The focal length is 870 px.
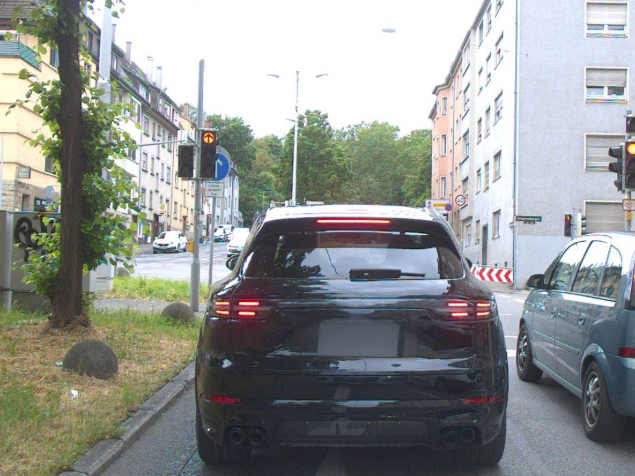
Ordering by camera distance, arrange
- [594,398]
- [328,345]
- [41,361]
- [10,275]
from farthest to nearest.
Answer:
1. [10,275]
2. [41,361]
3. [594,398]
4. [328,345]

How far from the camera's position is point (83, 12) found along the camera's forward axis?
10.1m

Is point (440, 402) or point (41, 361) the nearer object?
point (440, 402)

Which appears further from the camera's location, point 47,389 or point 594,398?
point 47,389

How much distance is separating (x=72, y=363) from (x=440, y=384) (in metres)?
4.17

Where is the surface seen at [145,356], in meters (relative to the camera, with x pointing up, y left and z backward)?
(-1.20, 1.82, -9.30)

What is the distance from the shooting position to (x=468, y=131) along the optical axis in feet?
171

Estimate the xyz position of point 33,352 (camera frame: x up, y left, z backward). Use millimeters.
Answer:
(-1115, 2899, -9047)

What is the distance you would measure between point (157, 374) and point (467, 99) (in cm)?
4667

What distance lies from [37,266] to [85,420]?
4.40 metres

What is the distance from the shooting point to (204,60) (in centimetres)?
1594

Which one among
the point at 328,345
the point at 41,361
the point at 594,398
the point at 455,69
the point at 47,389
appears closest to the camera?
the point at 328,345

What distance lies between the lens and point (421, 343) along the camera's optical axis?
4.75 meters

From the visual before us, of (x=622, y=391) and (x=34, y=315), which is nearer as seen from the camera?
(x=622, y=391)

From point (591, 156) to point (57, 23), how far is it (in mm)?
29825

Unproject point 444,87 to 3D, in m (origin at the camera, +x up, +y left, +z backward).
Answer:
(10.81, -9.54, -64.54)

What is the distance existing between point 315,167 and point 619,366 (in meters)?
56.5

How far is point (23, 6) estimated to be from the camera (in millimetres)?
9653

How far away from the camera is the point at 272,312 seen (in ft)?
16.5

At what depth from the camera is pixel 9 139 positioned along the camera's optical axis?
47.0 metres

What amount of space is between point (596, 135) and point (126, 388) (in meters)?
31.8

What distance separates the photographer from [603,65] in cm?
3583

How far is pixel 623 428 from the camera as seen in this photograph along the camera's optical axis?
6.33 m
